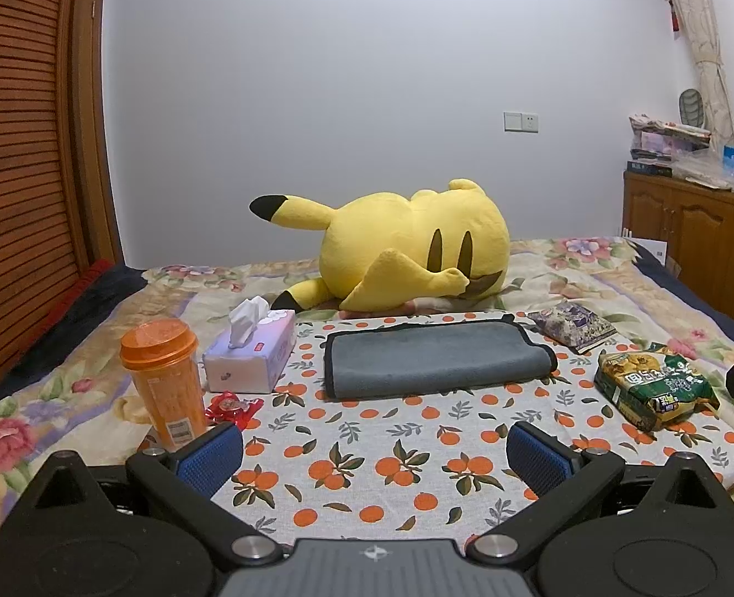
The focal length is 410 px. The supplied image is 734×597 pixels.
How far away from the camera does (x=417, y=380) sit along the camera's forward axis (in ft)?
1.578

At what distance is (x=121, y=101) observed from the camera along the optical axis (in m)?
1.569

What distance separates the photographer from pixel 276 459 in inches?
14.97

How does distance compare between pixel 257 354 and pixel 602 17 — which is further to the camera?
pixel 602 17

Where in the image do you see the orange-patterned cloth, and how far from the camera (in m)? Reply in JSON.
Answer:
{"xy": [373, 461], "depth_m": 0.372}

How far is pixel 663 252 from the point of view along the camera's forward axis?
58.00 inches

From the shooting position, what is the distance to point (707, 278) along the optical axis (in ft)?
3.922

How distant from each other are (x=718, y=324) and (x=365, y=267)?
757 mm

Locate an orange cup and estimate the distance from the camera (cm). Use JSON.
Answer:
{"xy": [163, 384], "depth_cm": 34.5}

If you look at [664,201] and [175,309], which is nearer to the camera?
[175,309]

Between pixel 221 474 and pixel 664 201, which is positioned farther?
pixel 664 201

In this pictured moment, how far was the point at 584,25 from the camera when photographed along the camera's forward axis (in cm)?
148.1

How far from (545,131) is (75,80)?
1.827 metres

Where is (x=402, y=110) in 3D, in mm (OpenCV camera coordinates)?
(149, -821, 1654)

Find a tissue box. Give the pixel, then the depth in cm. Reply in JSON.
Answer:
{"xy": [251, 355], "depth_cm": 48.4}

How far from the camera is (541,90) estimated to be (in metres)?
1.612

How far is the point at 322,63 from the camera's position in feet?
5.168

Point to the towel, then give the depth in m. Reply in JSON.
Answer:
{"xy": [437, 358], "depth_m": 0.528}

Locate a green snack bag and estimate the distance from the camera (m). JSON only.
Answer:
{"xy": [655, 386], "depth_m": 0.378}

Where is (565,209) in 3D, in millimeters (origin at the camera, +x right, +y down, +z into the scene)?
(956, -446, 1797)

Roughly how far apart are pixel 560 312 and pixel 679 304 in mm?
416

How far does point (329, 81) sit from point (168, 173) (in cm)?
84.3

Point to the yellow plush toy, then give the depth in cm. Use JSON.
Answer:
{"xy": [418, 249], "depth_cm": 76.5}
